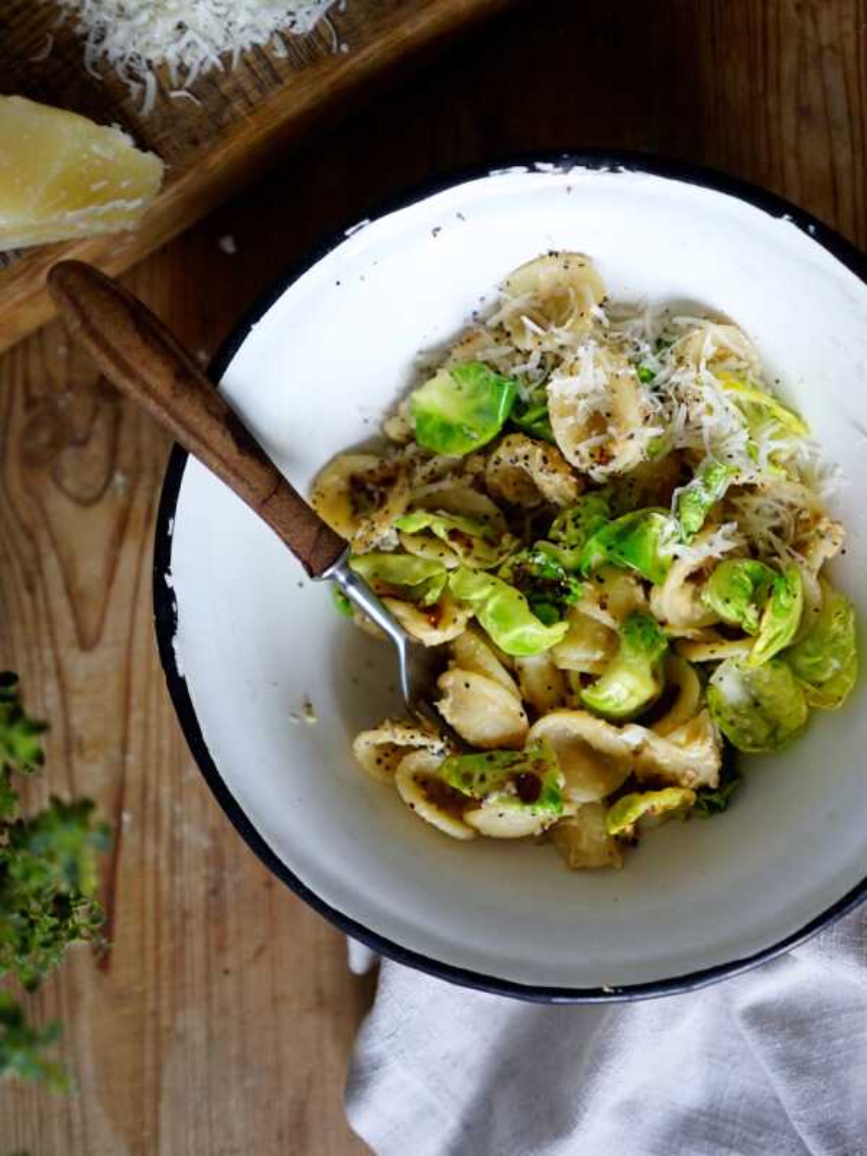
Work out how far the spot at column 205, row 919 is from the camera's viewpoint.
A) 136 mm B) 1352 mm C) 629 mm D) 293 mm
C) 629 mm

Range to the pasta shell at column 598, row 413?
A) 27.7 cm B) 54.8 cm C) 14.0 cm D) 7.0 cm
B) 54.8 cm

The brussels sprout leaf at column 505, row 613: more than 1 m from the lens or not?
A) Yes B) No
B) No

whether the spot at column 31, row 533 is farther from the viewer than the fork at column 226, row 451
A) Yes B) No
A) Yes

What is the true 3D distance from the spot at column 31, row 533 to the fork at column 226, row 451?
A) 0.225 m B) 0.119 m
B) 0.119 m

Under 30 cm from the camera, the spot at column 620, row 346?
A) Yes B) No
B) No

